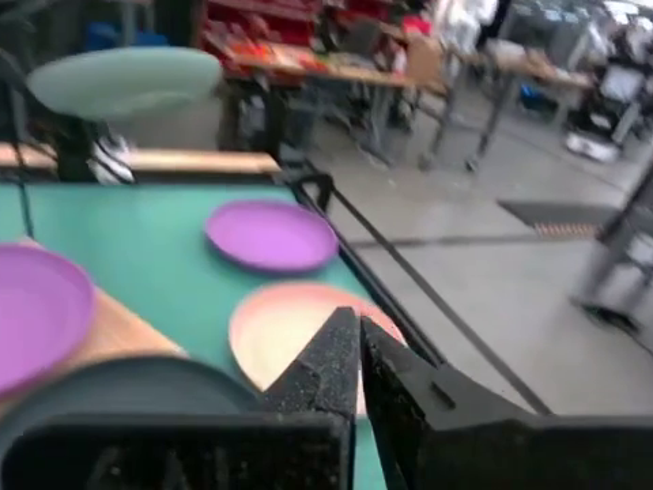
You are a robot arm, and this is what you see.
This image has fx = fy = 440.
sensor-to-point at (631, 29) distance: 15.2ft
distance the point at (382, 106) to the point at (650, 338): 8.3ft
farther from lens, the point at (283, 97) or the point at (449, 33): The point at (449, 33)
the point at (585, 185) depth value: 14.1ft
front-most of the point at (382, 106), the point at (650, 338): The point at (650, 338)
